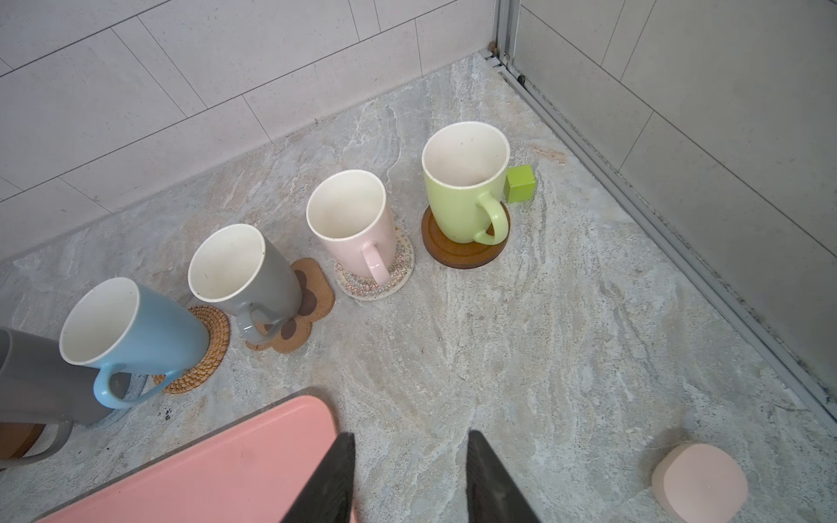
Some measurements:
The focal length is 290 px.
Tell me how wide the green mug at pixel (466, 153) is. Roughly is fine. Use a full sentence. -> Edge to edge, the green mug at pixel (466, 153) spans 7 cm.
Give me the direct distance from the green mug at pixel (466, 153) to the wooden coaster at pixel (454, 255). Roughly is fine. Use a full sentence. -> Going straight from the green mug at pixel (466, 153) to the wooden coaster at pixel (454, 255) covers 11 cm.
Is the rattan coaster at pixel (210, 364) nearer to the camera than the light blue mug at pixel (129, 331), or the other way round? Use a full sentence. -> Of the light blue mug at pixel (129, 331) and the rattan coaster at pixel (210, 364), the one in front from the camera's view is the light blue mug.
